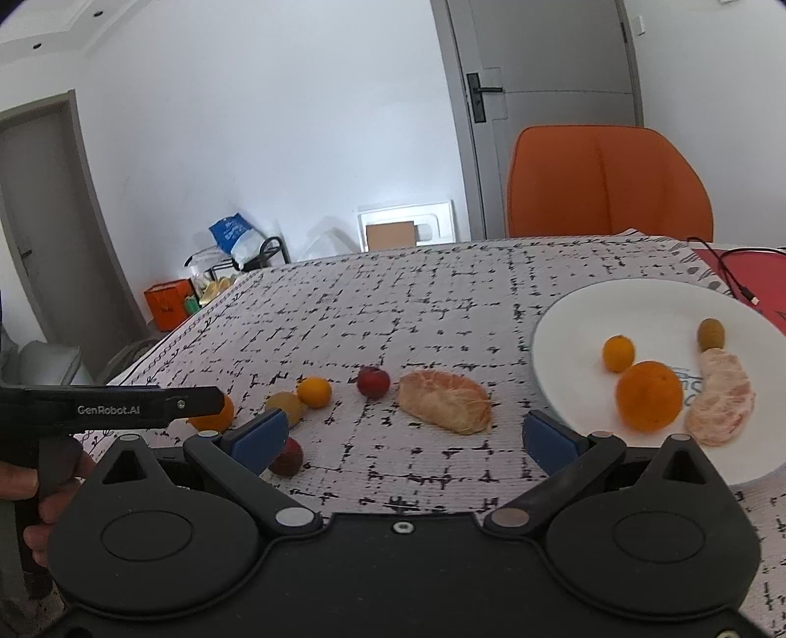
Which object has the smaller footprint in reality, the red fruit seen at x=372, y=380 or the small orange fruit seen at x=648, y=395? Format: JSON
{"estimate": "red fruit"}
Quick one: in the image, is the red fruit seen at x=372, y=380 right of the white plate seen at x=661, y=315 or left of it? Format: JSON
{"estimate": "left"}
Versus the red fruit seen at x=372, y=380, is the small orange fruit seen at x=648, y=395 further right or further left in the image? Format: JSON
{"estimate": "right"}
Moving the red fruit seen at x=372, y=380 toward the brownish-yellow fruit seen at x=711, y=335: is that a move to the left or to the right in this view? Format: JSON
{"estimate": "right"}
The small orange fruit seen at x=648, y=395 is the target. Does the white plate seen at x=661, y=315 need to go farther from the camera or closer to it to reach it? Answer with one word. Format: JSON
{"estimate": "closer"}
